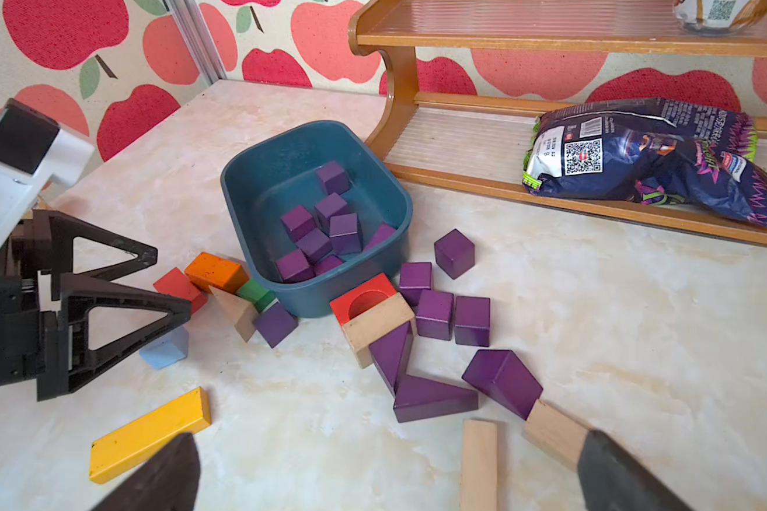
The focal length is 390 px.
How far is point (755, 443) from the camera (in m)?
0.26
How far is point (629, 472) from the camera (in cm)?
8.1
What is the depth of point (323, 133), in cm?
51.6
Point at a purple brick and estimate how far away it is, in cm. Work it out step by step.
Pixel: (497, 374)
Endpoints: (492, 399), (518, 358)
Size in the image = sqrt((518 - 492)^2 + (399 - 358)^2) = 49 px
Real size: about 3.5 cm
Distance from the camera = focal length * real size / size in the image = 390 * 3.5 / 49 = 27.9 cm
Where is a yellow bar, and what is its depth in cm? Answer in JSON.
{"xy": [127, 447], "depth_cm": 31.7}
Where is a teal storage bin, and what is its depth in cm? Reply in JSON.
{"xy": [267, 179], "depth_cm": 52.7}
